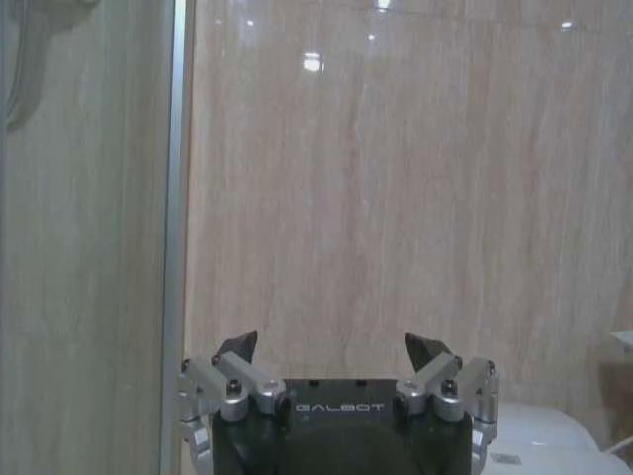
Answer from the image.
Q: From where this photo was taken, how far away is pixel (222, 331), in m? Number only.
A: 0.692
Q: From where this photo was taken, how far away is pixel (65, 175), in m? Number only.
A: 0.656
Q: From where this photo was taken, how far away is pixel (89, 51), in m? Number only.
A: 0.651
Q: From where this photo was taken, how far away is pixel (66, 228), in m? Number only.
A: 0.658
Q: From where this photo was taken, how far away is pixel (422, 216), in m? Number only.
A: 0.688
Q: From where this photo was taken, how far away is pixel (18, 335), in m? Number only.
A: 0.661
